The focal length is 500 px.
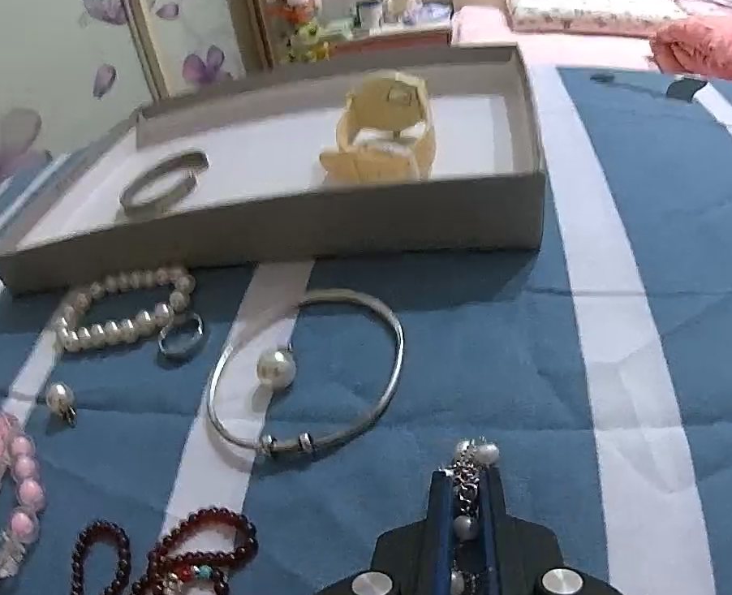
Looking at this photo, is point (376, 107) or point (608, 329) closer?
point (608, 329)

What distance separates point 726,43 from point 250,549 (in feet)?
3.978

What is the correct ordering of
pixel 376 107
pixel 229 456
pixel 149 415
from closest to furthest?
pixel 229 456
pixel 149 415
pixel 376 107

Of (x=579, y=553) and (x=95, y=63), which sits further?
(x=95, y=63)

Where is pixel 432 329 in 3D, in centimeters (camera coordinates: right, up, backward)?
(2.3, -1.1, -17.2)

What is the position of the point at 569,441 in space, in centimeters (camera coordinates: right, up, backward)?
(5.7, -4.0, -12.8)

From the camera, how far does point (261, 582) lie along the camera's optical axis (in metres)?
0.118

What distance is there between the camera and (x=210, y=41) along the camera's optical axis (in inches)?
68.13

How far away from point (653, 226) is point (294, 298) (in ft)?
0.507

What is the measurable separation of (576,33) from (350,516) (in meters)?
1.785

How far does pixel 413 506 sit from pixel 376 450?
0.021 m

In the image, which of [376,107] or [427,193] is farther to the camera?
[376,107]

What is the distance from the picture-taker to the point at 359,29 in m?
1.821

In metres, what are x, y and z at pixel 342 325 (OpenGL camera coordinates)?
(-0.009, -0.010, -0.184)

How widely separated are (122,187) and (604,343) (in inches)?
13.74

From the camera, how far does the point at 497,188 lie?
17.5 cm

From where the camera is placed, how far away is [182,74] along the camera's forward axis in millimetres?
1572

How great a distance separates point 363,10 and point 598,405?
2.090m

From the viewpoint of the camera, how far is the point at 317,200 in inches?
7.59

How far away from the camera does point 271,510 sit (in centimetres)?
13.4

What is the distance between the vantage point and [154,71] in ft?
4.686

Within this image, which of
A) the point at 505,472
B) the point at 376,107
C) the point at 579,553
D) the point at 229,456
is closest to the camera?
the point at 579,553

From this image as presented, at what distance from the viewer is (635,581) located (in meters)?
0.094
